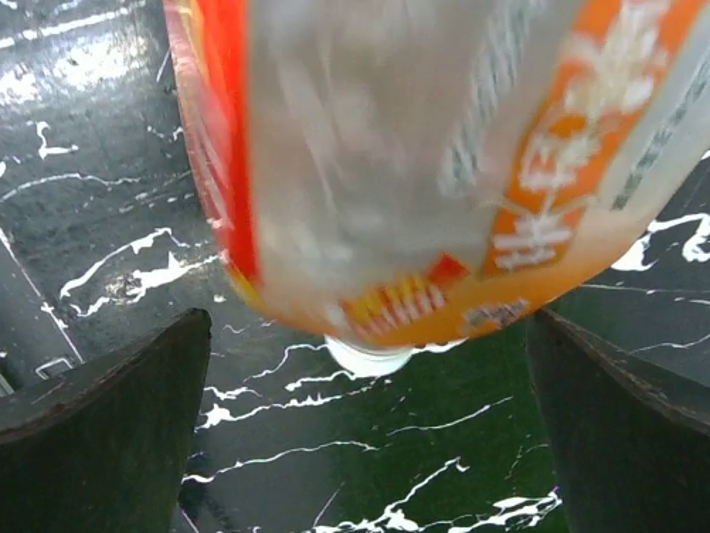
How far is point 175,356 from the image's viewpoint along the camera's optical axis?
0.123 metres

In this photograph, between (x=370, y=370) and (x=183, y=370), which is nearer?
(x=183, y=370)

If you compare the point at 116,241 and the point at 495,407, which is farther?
the point at 495,407

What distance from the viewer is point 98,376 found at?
98 millimetres

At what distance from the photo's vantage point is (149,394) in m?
0.109

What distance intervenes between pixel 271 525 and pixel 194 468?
5.1 cm

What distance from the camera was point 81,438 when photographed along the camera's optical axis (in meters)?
0.085

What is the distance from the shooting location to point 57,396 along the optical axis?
0.089 meters

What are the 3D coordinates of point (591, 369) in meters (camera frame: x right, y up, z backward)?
(0.045, -0.019, -0.103)

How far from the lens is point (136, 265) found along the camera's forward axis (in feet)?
0.594

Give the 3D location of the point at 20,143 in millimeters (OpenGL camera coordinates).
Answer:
(-94, 35, -158)

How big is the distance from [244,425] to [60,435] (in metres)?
0.148

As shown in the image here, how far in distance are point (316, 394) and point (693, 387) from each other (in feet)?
0.492

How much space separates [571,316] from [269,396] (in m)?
0.121

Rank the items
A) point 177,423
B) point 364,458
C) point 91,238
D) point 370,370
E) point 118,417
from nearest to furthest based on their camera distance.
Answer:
point 118,417
point 177,423
point 91,238
point 370,370
point 364,458

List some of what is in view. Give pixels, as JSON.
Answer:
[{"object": "orange bottle", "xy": [413, 118]}]

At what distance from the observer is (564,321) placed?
13.0 cm

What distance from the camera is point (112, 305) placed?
187 mm
